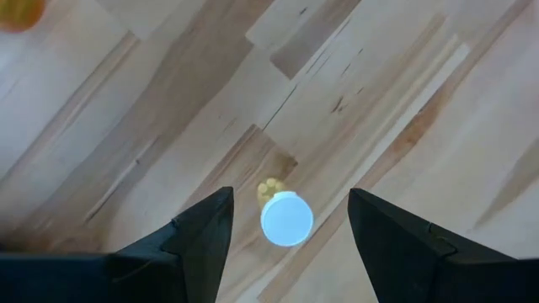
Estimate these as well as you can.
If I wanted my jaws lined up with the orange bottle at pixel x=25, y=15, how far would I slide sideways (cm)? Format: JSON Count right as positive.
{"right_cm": -16.5}
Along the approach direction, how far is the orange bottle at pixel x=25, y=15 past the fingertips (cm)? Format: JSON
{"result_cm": 9.3}
